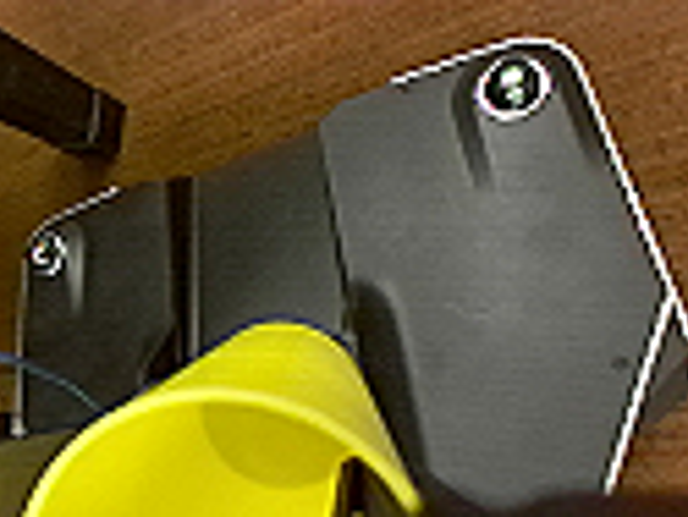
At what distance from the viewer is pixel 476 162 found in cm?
44.3

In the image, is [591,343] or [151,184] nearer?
[591,343]

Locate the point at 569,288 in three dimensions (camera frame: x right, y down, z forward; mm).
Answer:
(169, 23, 390)

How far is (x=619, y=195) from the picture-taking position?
0.399 meters

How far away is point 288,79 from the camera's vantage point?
0.697 meters

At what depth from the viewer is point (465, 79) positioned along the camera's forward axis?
46.4cm

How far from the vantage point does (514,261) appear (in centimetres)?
40.9

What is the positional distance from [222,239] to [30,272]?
0.267m

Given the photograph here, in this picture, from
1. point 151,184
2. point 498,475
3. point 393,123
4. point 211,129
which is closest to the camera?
point 498,475

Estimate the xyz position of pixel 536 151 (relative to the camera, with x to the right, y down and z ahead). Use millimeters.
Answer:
(159, -90, 428)

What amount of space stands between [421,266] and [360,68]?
33.5 centimetres

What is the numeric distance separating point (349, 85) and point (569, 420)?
459 millimetres

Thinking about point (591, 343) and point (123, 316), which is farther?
point (123, 316)

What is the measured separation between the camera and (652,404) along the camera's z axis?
40.0cm

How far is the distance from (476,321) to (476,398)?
0.194 feet

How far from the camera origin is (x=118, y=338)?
20.70 inches

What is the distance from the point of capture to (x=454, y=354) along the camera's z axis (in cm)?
40.1
